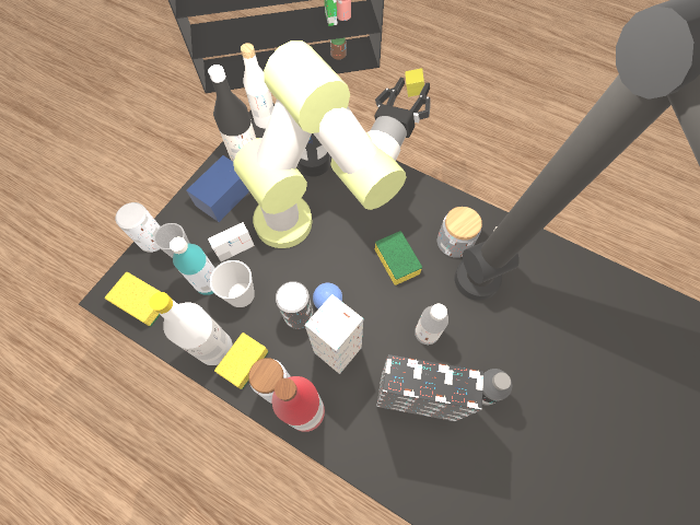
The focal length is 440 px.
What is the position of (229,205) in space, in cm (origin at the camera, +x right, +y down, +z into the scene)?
(-29.4, -14.0, 107.9)

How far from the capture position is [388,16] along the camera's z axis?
2306 millimetres

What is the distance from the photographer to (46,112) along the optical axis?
205.5 centimetres

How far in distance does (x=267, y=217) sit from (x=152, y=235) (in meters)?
0.265

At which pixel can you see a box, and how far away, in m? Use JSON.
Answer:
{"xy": [218, 189], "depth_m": 1.039}

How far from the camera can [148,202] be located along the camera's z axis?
1846 millimetres

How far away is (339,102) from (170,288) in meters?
0.574

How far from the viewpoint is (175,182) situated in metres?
1.888

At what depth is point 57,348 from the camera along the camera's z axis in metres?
1.595

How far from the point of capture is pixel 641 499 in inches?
32.74

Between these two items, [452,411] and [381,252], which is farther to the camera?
[381,252]

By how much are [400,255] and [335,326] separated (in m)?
0.308

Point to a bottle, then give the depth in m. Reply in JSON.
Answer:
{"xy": [230, 114], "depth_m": 0.956}

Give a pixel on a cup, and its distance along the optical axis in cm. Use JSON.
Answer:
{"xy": [233, 283], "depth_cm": 100.5}

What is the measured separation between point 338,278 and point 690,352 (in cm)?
77.2

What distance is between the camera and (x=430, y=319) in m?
0.848

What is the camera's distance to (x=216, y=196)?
1.032 meters

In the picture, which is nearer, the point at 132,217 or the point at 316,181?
the point at 132,217

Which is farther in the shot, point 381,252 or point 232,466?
point 232,466

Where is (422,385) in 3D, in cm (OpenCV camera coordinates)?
(11.8, 20.0, 72.0)
